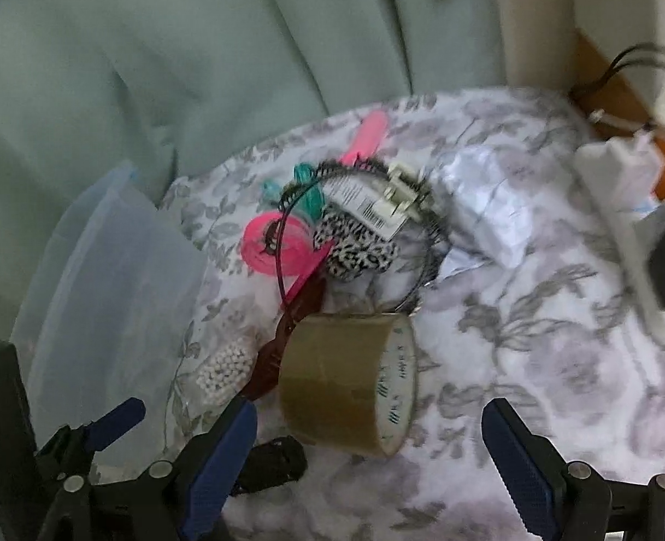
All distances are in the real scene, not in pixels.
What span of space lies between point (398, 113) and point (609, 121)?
0.258 metres

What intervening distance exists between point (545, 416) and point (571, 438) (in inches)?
0.96

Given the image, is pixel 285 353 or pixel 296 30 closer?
pixel 285 353

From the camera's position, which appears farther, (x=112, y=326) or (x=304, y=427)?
(x=112, y=326)

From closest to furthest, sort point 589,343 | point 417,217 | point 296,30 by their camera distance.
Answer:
1. point 589,343
2. point 417,217
3. point 296,30

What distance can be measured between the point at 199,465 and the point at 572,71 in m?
0.482

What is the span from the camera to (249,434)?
0.100 m

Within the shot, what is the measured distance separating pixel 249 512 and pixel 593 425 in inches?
9.98

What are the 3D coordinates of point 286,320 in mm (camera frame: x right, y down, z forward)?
(-35, 37, 250)

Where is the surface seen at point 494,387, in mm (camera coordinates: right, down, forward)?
(104, 74, 190)

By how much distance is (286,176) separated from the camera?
0.415 meters

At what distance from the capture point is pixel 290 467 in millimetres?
194

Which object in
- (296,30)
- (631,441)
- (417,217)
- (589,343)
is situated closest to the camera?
(631,441)

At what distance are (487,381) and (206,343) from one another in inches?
10.45

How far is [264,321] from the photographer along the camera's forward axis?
0.303m

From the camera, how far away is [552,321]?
0.194 metres

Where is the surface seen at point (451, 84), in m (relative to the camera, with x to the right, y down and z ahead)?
(0.143, -0.242, 0.363)

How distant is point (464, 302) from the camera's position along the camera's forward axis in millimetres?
230

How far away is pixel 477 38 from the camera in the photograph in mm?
300

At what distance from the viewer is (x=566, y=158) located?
258 mm

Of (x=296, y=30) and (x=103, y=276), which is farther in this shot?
(x=296, y=30)

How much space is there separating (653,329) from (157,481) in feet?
0.908

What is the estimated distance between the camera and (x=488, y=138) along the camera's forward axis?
31.1 cm
